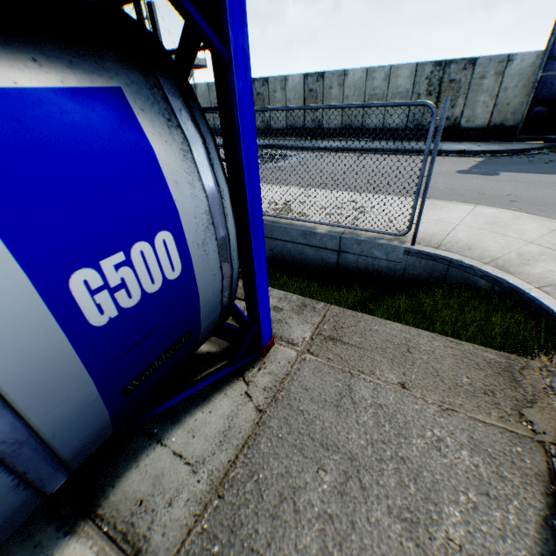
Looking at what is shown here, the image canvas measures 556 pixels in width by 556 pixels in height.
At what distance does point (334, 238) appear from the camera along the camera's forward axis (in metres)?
5.53

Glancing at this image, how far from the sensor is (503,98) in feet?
42.5

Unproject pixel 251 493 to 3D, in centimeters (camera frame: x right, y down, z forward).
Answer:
(-18, 151, 196)

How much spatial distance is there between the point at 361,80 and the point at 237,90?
1721 centimetres

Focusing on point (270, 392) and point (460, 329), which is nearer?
point (270, 392)

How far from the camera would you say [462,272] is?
4.50 m

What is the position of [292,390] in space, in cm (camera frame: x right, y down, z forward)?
(13, 106, 264)

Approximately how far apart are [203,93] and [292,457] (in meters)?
23.7

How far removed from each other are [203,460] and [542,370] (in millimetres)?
3198

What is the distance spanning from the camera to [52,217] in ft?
3.60

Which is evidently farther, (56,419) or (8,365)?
(56,419)

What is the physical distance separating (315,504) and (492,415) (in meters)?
1.65

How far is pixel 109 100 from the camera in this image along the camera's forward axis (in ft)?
4.27

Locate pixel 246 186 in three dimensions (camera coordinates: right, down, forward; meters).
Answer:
(-0.23, -0.66, 2.04)

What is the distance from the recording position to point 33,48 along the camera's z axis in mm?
1122

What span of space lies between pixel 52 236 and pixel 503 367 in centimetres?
366

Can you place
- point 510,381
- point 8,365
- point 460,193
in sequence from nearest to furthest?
point 8,365 → point 510,381 → point 460,193

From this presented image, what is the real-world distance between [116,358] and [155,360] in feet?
1.10

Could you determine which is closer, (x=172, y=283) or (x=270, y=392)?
(x=172, y=283)

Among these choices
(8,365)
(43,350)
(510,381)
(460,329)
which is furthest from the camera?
(460,329)

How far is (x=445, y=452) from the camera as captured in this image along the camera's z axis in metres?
2.13

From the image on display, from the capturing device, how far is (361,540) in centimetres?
173

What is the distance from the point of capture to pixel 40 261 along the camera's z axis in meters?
1.07
